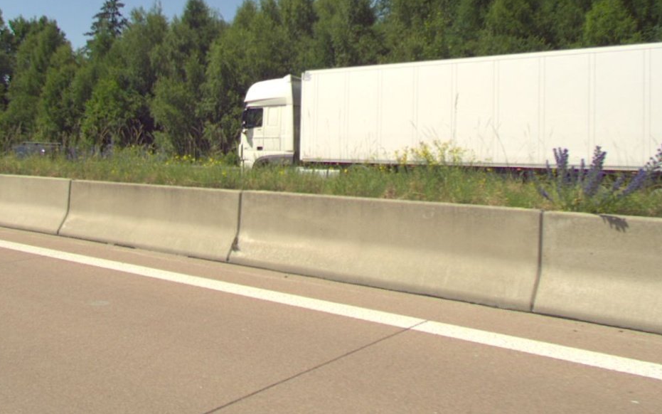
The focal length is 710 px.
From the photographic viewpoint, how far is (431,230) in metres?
6.83

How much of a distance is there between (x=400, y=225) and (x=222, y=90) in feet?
141

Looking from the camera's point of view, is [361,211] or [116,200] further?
[116,200]

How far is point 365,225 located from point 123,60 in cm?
6118

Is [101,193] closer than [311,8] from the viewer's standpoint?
Yes

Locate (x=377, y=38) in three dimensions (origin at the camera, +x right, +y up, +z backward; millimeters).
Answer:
(3063, 10804, -46643)

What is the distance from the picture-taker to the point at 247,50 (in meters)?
48.0

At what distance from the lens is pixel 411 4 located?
4435 centimetres

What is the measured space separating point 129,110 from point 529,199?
181ft

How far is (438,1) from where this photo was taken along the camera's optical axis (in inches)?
1736

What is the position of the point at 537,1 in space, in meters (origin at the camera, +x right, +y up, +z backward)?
(11.27, 11.02, -39.40)

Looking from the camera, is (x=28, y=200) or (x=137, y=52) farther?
(x=137, y=52)

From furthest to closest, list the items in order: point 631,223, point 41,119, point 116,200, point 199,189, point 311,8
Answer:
point 41,119
point 311,8
point 116,200
point 199,189
point 631,223

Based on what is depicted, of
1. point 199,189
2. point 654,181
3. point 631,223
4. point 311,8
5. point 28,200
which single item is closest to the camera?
point 631,223

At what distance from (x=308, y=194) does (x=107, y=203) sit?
132 inches

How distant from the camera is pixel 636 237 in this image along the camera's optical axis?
583cm

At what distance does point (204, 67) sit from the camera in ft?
186

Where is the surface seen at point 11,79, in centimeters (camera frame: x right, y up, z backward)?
(-3474, 1332, -7326)

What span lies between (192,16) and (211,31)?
2622 millimetres

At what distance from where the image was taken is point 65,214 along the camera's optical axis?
33.6ft

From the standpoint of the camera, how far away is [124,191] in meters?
9.49

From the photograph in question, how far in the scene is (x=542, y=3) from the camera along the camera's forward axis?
1681 inches

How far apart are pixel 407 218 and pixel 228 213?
7.86ft
